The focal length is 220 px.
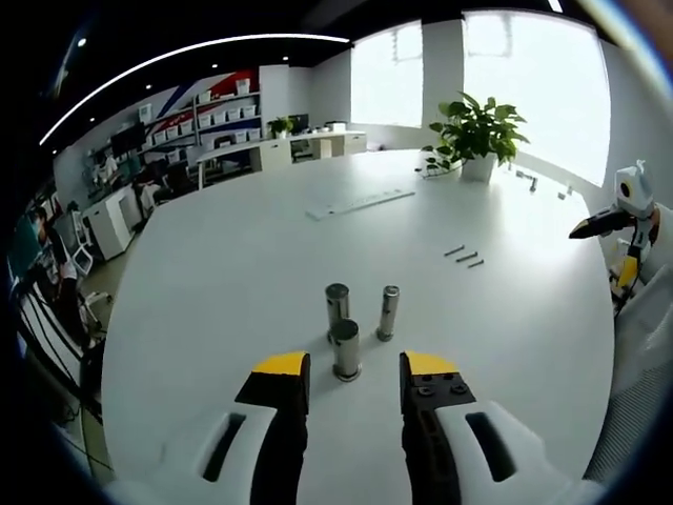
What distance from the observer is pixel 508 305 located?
0.23 metres

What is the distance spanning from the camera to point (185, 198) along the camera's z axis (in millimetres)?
653

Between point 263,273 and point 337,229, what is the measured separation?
157 mm

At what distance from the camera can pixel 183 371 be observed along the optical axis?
0.16 meters

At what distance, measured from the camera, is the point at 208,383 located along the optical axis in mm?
156

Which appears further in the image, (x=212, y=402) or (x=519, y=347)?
(x=519, y=347)

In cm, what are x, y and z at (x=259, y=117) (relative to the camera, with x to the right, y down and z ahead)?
(-203.1, -309.8, 393.4)

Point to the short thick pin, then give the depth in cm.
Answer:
(346,348), 14.7 cm

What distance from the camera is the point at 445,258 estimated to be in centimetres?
32.2

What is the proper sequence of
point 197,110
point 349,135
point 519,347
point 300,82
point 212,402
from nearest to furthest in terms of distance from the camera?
point 212,402 < point 519,347 < point 349,135 < point 197,110 < point 300,82

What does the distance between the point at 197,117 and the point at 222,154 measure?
244.9 centimetres

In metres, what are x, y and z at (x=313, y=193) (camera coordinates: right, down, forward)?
(-0.097, -0.168, 0.567)

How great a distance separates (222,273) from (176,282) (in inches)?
3.54

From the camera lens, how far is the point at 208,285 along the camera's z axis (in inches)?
10.69

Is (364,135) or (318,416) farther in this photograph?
(364,135)

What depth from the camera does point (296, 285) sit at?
0.907 ft

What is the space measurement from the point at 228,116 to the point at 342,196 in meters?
4.90

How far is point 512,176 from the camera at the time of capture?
0.96 meters
